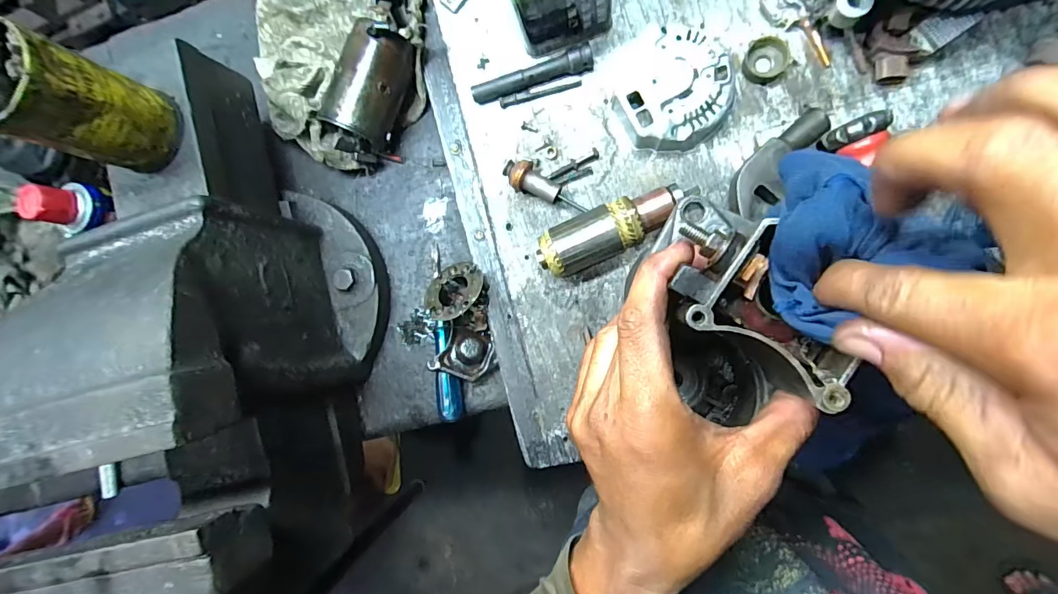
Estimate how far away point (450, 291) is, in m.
0.48
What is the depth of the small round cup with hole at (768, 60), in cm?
43.1
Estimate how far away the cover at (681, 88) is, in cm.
43.7
